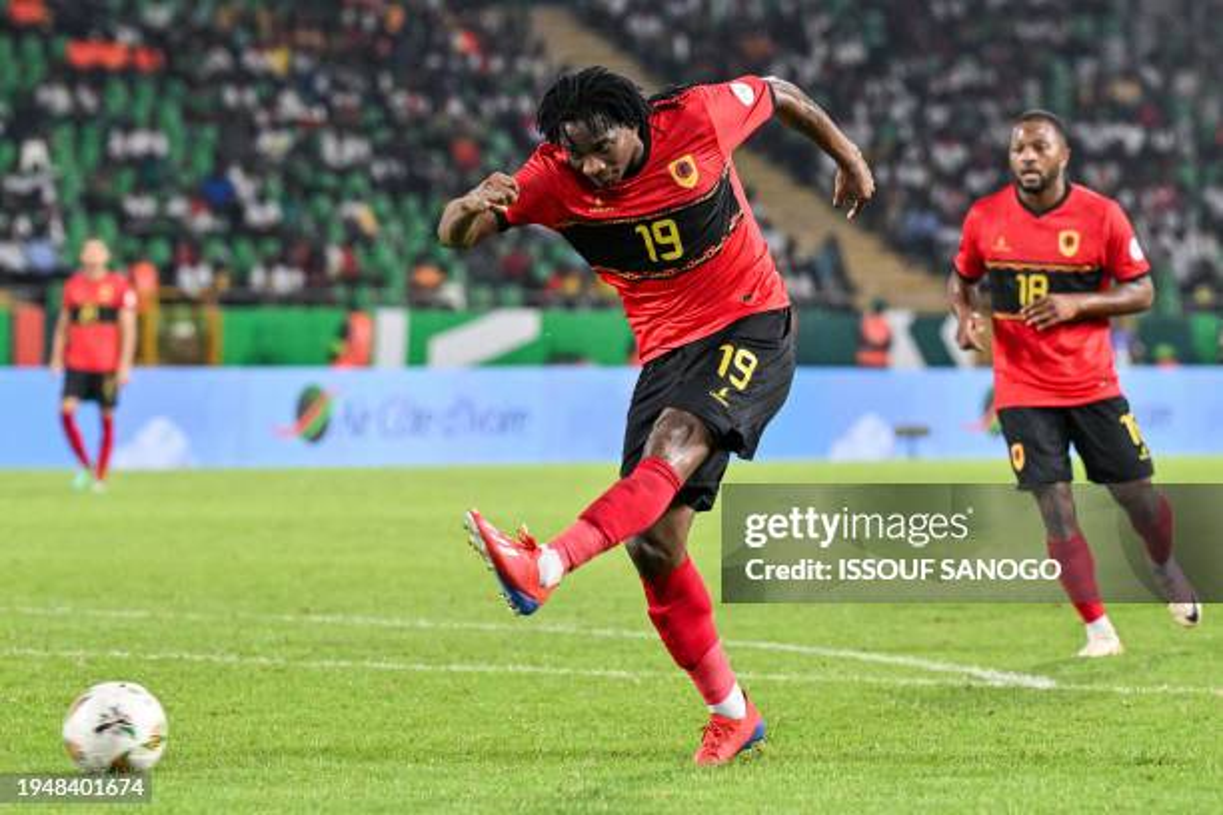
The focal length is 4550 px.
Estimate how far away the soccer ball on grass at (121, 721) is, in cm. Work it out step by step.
Edges: (61, 728), (168, 728)
Real size ≈ 27.6 cm
Size in pixels = 168 − 61 = 107 px
Depth = focal length × real size / size in pixels = 4550 × 27.6 / 107 = 1173.6 cm
